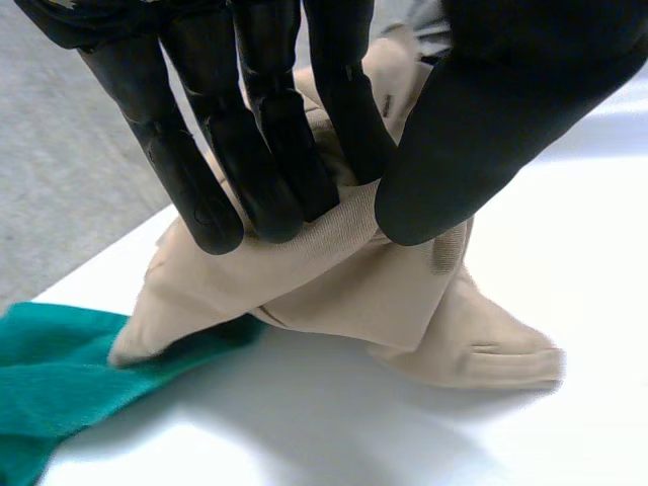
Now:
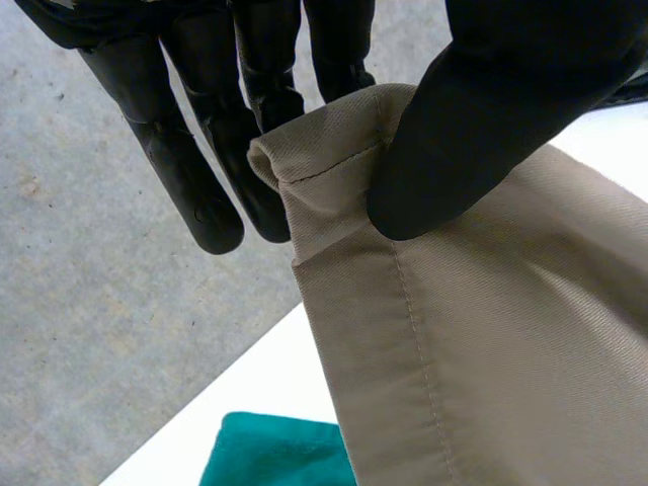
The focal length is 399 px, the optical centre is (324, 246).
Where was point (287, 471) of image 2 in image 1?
[60, 349]
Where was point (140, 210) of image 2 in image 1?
out of view
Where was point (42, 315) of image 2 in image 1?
out of view
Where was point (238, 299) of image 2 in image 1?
[65, 216]
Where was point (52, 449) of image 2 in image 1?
out of view
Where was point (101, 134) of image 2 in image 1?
out of view
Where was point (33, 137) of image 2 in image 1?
out of view
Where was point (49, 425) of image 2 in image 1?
out of view
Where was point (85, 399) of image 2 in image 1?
out of view
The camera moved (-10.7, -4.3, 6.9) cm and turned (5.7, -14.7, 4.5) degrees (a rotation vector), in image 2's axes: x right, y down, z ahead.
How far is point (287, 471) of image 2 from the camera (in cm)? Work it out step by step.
Same point in image 1: (60, 349)
Lens distortion: small
With the camera's turn undone = (60, 349) rotated by (-5.7, 14.7, -4.5) degrees = (192, 393)
Shift in x = 192 − 287 = -95 px
Pixels from centre = 192 − 324 = -132 px
Depth = (focal length × move right − pixels from centre × move ahead) / shift = (399 × (-10.7) − (-132) × 6.9) / (-95) = (-4269.3 − (-910.8)) / (-95) = -3358.5 / (-95) = 35.4 cm
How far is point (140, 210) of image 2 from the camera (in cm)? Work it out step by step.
Same point in image 1: out of view, so can't triangulate
Depth by eye ≈ 62.5 cm
